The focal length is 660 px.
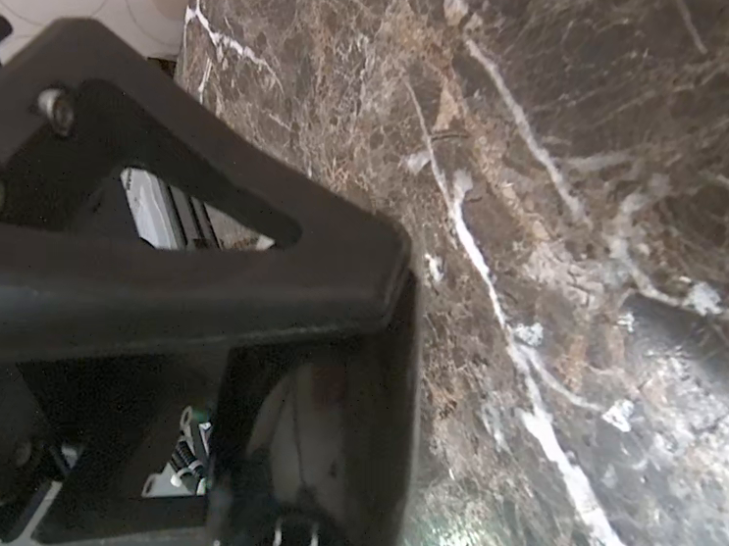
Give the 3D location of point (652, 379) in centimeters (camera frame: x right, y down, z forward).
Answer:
(7.8, 2.8, 19.0)

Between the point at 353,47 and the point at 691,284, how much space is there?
192mm

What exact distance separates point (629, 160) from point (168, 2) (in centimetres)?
50.2

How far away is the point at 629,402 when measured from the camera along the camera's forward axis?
19.6 centimetres

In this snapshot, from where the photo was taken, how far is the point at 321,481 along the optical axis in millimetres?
92

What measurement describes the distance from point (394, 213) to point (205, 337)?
7.89 inches

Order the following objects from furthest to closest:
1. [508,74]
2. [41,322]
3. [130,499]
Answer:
[508,74] → [130,499] → [41,322]

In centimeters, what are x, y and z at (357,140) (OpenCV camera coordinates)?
(-0.5, -5.6, 31.4)

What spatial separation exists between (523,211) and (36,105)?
0.162 m

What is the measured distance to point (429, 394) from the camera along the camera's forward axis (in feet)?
0.889

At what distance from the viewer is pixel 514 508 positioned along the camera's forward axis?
231 mm

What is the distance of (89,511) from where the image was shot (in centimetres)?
13.9

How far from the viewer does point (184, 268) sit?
0.313 feet

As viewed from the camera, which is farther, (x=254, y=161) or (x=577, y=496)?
(x=577, y=496)

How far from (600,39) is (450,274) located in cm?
9.1

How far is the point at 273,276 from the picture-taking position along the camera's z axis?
0.316 ft

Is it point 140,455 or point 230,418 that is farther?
point 140,455

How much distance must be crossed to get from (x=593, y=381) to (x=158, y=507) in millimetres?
133

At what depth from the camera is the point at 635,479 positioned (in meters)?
0.194

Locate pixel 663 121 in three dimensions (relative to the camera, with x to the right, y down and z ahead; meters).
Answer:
(0.079, -0.037, 0.190)

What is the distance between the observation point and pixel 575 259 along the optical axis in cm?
21.3

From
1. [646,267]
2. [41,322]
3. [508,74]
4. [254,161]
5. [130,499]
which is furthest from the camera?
[508,74]

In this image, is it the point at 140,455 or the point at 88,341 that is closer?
the point at 88,341
